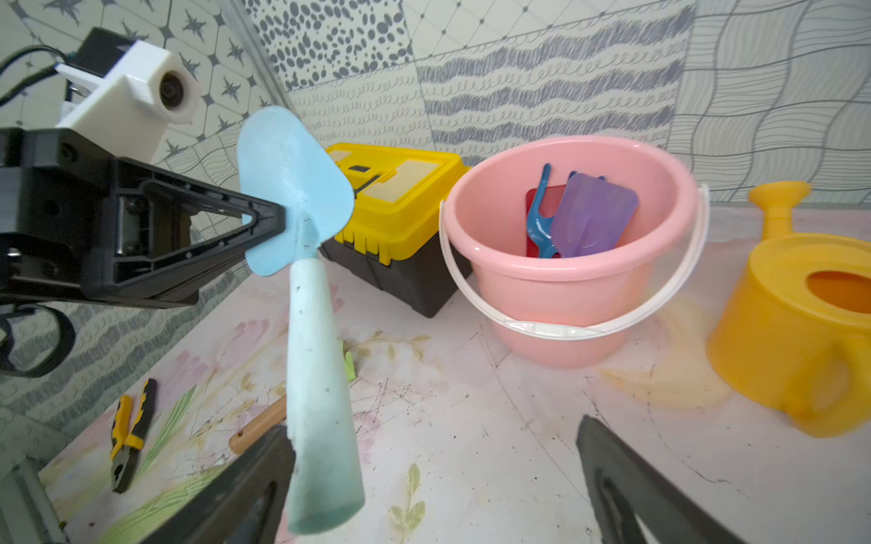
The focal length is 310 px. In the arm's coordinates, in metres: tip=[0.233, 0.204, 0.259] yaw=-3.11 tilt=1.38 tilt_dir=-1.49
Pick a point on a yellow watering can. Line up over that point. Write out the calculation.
Yellow watering can: pixel (790, 337)
Spot straight below the gripper: below the image
Error right in the image ≈ 0.244 m
Error up in the image ≈ 0.111 m
Image right, in the arm's axes = (cos(yaw), sin(yaw)) = (cos(-3.11), sin(-3.11)) = (-1.000, -0.032)
Image up, in the arm's axes = (-sin(yaw), cos(yaw)) = (0.032, -1.000)
Move = error right × image right + error up × image up = 0.244 × (-1.000, -0.032) + 0.111 × (0.032, -1.000) = (-0.240, -0.119) m
Goal = tip + move = (0.233, 0.204) + (-0.240, -0.119) = (-0.007, 0.085) m
Length of the move = √((-0.240)² + (-0.119)²) = 0.268 m
Already lined up (within 0.02 m)? 0.268 ≥ 0.02, so no
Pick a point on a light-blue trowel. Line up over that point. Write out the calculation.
Light-blue trowel: pixel (288, 172)
Spot straight below the gripper: below the image
Error right in the image ≈ -0.071 m
Error up in the image ≈ 0.120 m
Image right, in the arm's axes = (cos(yaw), sin(yaw)) = (cos(-3.11), sin(-3.11)) = (-1.000, -0.032)
Image up, in the arm's axes = (-sin(yaw), cos(yaw)) = (0.032, -1.000)
Move = error right × image right + error up × image up = -0.071 × (-1.000, -0.032) + 0.120 × (0.032, -1.000) = (0.075, -0.118) m
Goal = tip + move = (0.233, 0.204) + (0.075, -0.118) = (0.308, 0.086) m
Length of the move = √(0.075² + (-0.118)²) = 0.140 m
Already lined up (within 0.02 m)? 0.140 ≥ 0.02, so no
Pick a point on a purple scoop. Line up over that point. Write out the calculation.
Purple scoop: pixel (597, 206)
Spot straight below the gripper: below the image
Error right in the image ≈ 0.158 m
Error up in the image ≈ 0.258 m
Image right, in the arm's axes = (cos(yaw), sin(yaw)) = (cos(-3.11), sin(-3.11)) = (-1.000, -0.032)
Image up, in the arm's axes = (-sin(yaw), cos(yaw)) = (0.032, -1.000)
Move = error right × image right + error up × image up = 0.158 × (-1.000, -0.032) + 0.258 × (0.032, -1.000) = (-0.150, -0.263) m
Goal = tip + move = (0.233, 0.204) + (-0.150, -0.263) = (0.083, -0.059) m
Length of the move = √((-0.150)² + (-0.263)²) = 0.303 m
Already lined up (within 0.02 m)? 0.303 ≥ 0.02, so no
